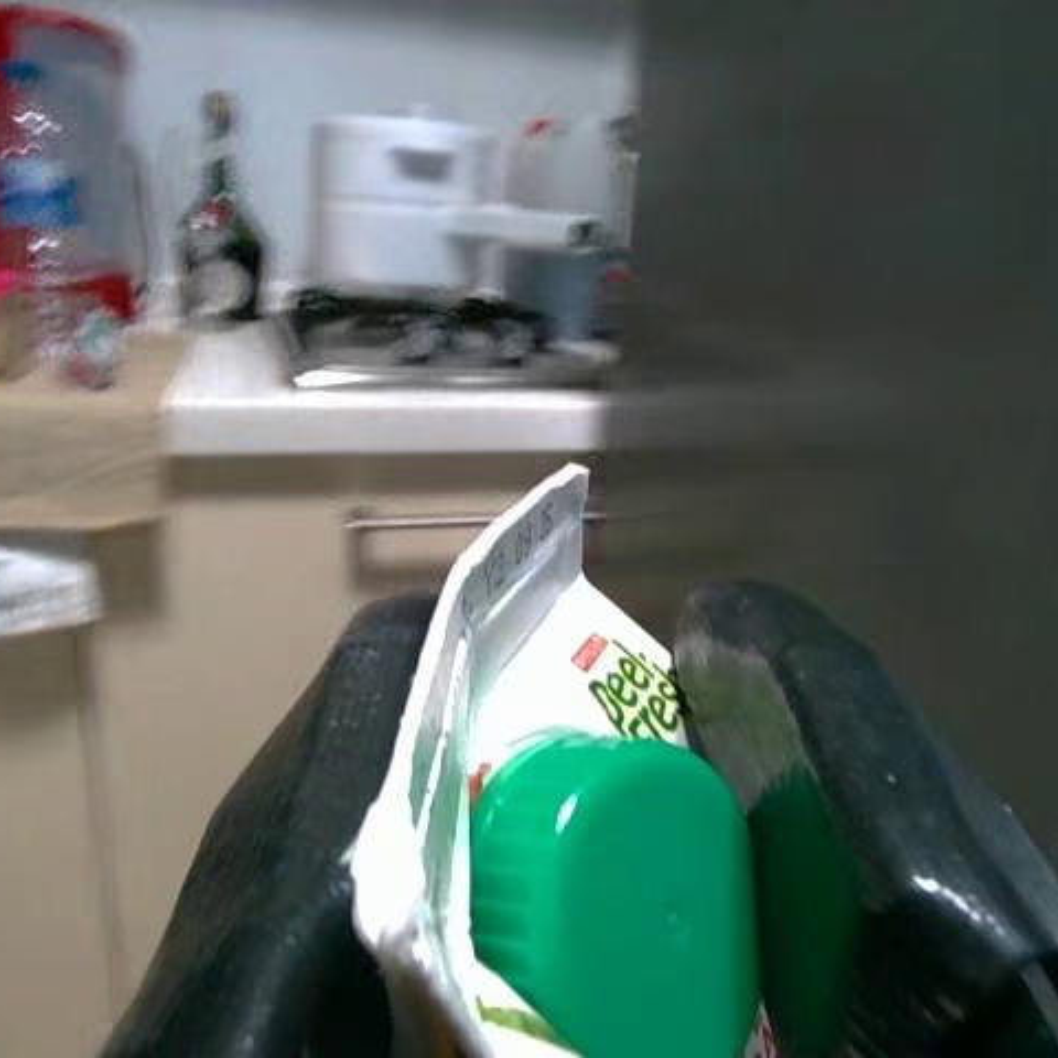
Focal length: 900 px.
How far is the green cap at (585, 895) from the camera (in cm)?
7.1
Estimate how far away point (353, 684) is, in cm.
7.0
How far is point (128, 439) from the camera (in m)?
0.579
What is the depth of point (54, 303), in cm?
67.3
